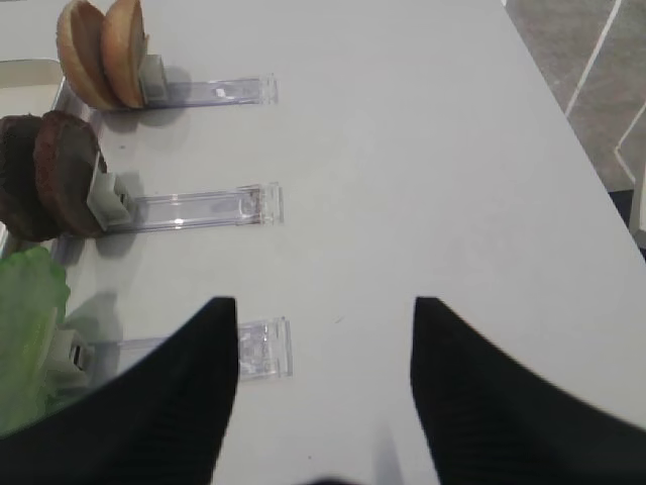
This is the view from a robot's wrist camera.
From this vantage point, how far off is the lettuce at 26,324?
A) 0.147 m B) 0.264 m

B

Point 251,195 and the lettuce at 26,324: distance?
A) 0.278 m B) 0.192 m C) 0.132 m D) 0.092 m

B

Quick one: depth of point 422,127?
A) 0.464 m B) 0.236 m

A

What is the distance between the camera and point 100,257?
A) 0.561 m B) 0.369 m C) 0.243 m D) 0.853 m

B

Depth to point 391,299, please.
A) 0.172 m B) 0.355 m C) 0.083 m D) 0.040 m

B

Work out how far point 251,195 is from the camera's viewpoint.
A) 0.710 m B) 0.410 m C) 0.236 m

B

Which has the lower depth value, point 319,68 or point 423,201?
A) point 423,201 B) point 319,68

A

